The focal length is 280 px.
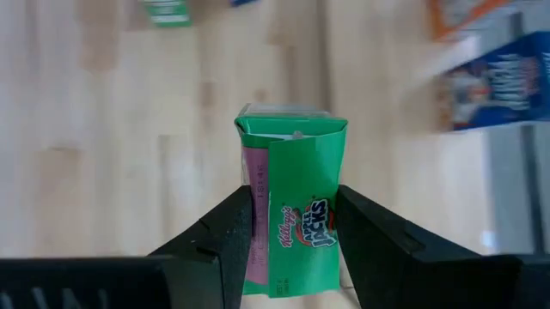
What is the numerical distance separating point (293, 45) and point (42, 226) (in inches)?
14.44

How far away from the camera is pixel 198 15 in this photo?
35.0cm

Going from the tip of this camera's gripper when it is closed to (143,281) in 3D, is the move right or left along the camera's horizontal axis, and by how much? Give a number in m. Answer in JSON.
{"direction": "left", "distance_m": 0.027}

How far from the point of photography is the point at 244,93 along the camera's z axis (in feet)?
1.159

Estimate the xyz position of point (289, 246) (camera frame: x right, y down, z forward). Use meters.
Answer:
(0.005, 0.036, 0.107)

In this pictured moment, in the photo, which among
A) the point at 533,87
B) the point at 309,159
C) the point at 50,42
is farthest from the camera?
the point at 50,42

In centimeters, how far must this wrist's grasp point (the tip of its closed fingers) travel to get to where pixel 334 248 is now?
2.2

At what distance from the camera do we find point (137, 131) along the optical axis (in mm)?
333

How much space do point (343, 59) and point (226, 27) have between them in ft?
0.498

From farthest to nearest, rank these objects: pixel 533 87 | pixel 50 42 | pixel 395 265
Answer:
pixel 50 42
pixel 533 87
pixel 395 265

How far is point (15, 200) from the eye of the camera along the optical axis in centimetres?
31.1

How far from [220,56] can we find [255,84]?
5.6 centimetres

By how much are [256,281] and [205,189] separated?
0.243 m

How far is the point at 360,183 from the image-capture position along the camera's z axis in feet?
1.060

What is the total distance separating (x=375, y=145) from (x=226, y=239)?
0.293 m

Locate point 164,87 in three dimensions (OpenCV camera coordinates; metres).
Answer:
(-0.134, -0.080, 0.340)

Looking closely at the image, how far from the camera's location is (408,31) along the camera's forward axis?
34.2cm

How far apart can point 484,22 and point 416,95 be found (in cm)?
9.6

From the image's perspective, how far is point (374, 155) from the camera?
32.7 centimetres

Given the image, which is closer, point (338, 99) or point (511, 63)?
point (511, 63)

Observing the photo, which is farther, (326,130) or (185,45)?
(185,45)

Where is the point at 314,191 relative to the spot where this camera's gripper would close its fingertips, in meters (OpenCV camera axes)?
(0.004, -0.004, -0.006)

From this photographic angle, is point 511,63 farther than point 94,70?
No

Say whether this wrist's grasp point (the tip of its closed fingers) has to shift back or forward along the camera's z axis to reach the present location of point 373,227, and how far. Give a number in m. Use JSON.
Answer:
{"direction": "back", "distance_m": 0.035}

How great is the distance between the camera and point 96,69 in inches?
12.99

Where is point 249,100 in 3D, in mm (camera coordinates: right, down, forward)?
(-32, -66, 354)

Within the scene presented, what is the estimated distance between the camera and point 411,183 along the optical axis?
1.089 feet
